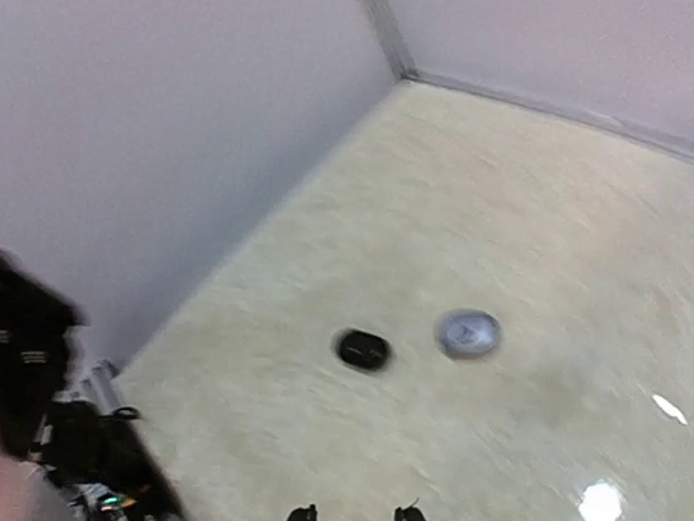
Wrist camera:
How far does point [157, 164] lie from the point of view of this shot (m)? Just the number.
0.695
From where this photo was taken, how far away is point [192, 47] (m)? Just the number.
0.659
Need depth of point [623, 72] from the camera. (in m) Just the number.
0.565
